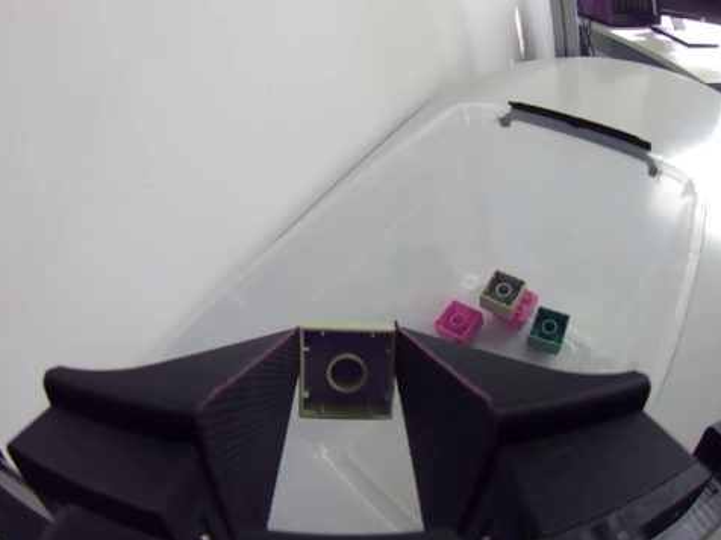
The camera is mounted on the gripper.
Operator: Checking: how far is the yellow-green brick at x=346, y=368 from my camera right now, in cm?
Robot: 10.2 cm
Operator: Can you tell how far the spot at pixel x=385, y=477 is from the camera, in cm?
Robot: 24.3 cm
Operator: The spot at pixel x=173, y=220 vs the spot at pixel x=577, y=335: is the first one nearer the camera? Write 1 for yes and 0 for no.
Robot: 0
